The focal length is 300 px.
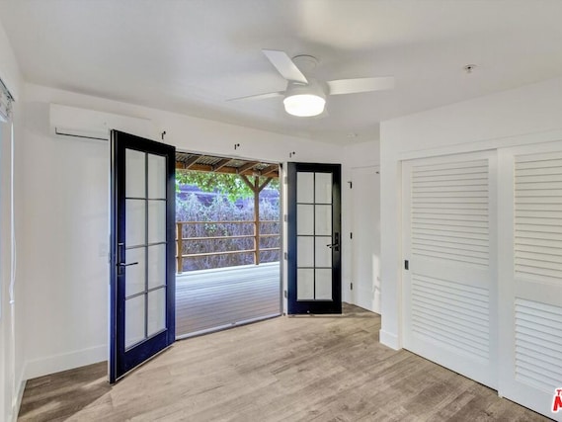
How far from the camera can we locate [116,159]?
8.28 feet

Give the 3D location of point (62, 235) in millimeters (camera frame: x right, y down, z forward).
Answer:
(-1939, 220, 2658)

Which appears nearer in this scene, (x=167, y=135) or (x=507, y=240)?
(x=507, y=240)

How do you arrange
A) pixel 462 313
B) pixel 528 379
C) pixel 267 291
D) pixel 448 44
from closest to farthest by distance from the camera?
pixel 448 44 → pixel 528 379 → pixel 462 313 → pixel 267 291

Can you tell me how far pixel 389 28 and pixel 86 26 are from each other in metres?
1.70

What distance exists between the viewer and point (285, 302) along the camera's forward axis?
13.8 ft

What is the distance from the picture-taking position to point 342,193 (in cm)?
464

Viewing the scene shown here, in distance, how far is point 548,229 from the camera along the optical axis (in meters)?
2.20

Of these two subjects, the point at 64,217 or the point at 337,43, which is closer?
the point at 337,43

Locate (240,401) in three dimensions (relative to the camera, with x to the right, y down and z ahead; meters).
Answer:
(-0.31, 1.48, 2.31)

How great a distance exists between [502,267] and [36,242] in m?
3.91

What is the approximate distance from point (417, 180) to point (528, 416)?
2078 millimetres

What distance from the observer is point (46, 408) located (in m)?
2.19

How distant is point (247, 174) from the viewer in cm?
725

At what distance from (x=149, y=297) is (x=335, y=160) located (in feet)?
10.4

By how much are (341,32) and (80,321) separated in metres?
3.16

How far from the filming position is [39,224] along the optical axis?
8.41 feet

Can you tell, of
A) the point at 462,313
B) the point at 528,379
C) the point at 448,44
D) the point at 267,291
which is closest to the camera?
the point at 448,44

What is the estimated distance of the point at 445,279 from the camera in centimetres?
284

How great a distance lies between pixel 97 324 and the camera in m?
2.83

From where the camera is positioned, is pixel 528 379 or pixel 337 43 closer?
pixel 337 43

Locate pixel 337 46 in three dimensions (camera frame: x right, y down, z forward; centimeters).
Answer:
(35, -100, 182)

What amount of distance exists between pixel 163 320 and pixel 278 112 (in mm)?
2499
